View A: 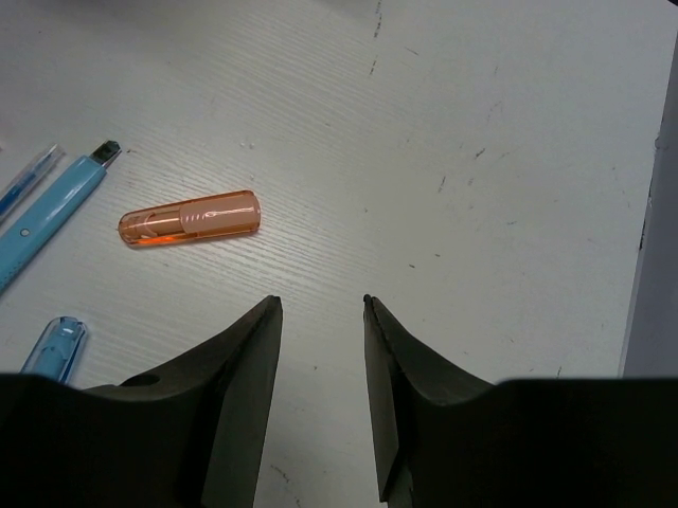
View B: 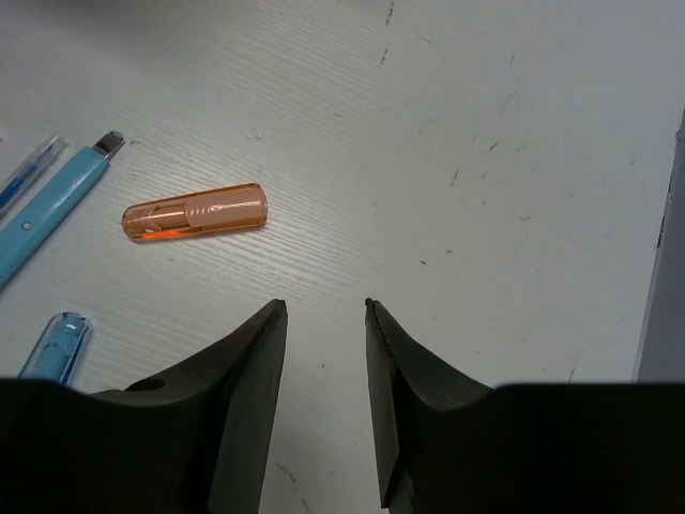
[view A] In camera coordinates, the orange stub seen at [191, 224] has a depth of 255 mm.
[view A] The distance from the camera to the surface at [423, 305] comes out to 296 mm.
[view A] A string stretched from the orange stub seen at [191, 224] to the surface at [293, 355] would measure 105 mm.
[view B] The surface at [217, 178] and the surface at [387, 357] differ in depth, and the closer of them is the surface at [387, 357].
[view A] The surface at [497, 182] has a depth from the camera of 328 mm.
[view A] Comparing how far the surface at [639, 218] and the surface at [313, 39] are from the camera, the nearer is the surface at [313, 39].
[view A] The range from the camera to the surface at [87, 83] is 265 mm.
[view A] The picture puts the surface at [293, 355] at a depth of 269 mm.
